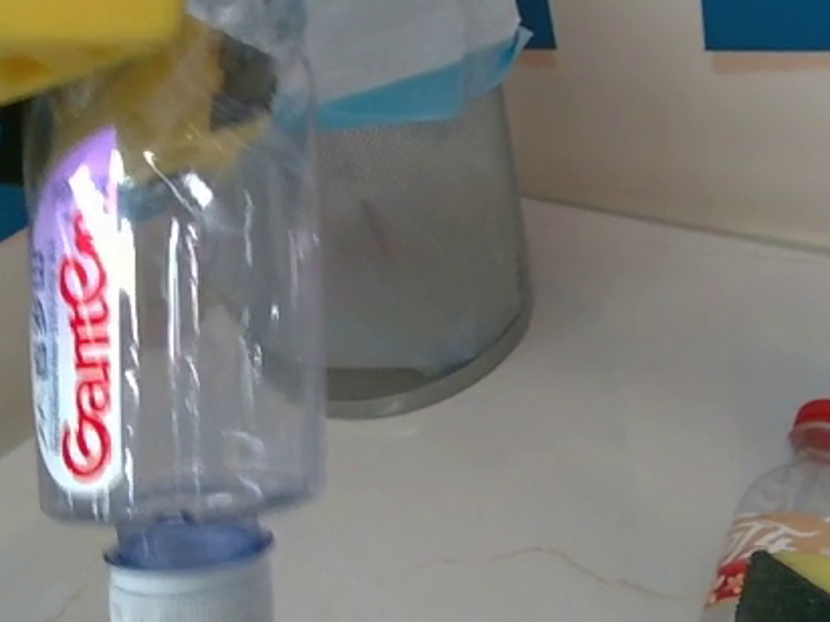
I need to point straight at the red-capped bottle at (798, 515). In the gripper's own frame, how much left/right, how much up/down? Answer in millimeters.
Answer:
Right: 178 millimeters, down: 143 millimeters
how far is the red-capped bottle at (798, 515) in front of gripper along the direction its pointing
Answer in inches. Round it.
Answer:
7 inches
